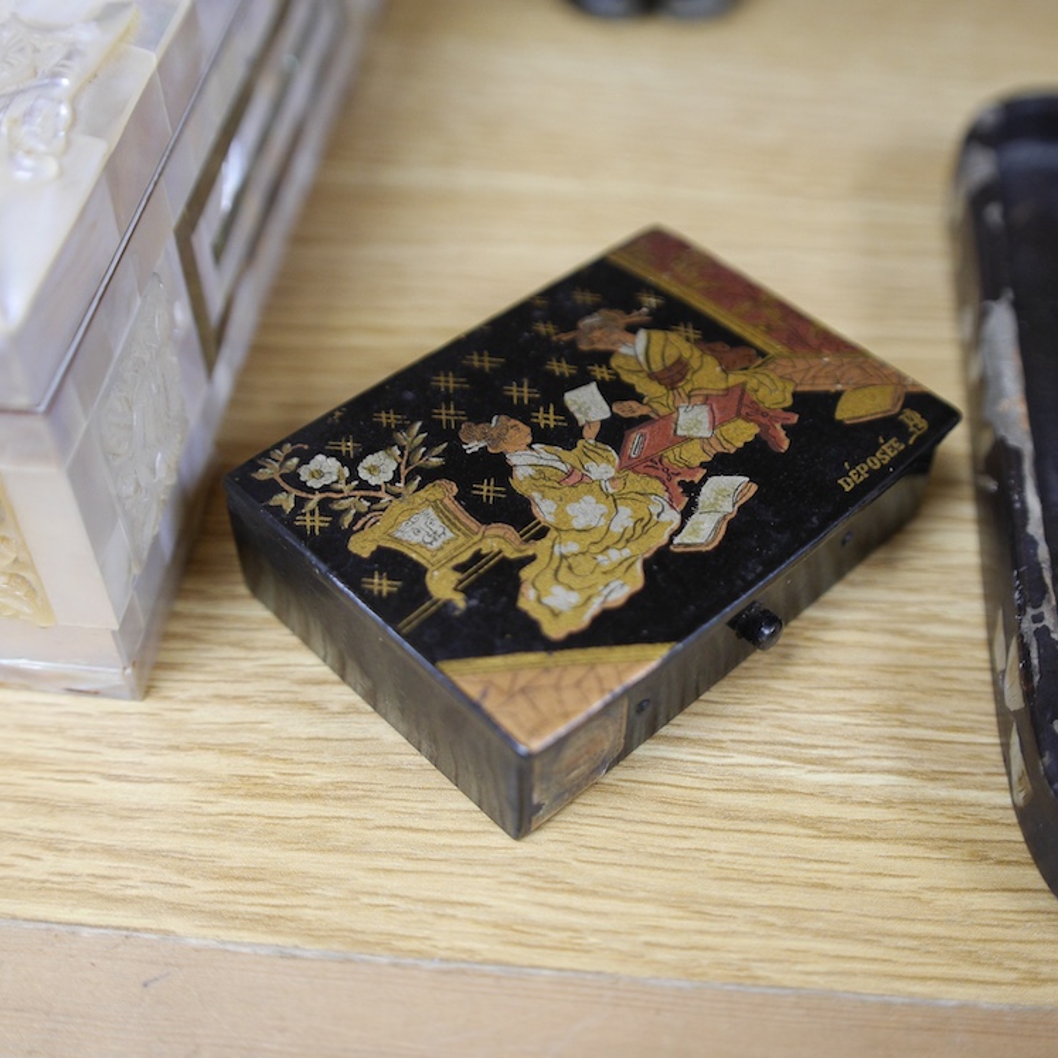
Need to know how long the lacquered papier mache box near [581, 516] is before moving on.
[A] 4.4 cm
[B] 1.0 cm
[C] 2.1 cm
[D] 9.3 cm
D
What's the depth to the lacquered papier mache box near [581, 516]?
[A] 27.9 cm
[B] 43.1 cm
A
